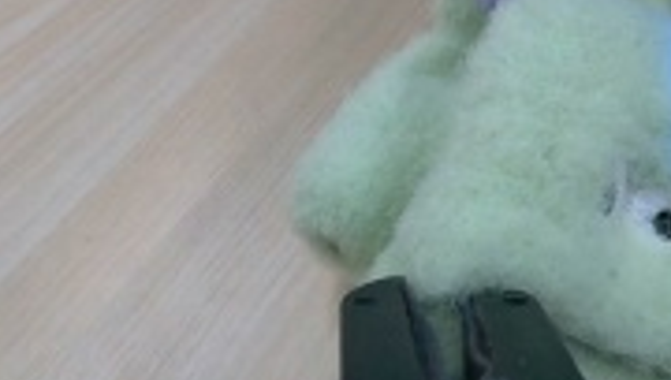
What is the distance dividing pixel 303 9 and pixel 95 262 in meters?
0.095

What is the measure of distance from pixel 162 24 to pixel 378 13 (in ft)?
0.194

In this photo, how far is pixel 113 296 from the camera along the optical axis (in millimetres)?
173

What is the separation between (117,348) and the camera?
0.167 m

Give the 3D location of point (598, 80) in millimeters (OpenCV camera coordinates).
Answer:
(39, -16, 122)

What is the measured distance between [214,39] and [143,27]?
0.73 inches

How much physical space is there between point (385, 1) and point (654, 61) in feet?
0.398

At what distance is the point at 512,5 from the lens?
129mm

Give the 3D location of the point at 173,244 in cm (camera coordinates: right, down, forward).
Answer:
(-3.6, 1.2, 18.3)

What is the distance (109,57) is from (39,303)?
71 mm

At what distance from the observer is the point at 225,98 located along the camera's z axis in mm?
209

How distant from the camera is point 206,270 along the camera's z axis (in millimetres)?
180

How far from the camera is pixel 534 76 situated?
4.80 inches

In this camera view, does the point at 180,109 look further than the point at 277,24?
No

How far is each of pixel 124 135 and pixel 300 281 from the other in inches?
2.23

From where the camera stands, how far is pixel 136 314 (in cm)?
17.1

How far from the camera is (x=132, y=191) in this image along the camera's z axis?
7.46 inches

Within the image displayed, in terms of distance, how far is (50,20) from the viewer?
21.8cm

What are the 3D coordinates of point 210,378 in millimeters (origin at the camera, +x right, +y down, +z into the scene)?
(-26, 39, 165)
